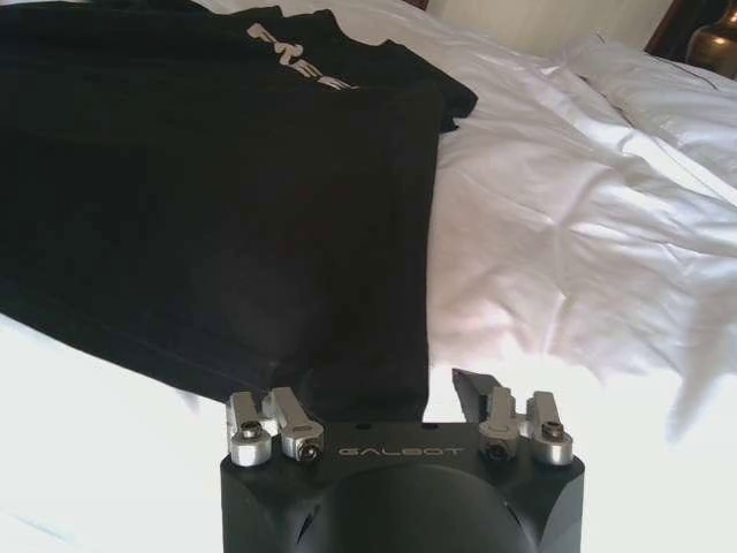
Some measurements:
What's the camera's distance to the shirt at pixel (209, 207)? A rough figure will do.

~30 centimeters

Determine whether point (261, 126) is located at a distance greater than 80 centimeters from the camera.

no

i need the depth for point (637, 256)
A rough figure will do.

~41 centimeters

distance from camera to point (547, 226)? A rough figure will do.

~42 centimeters

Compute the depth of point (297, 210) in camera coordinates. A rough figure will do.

~33 centimeters

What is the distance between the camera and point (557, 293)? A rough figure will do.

~33 centimeters

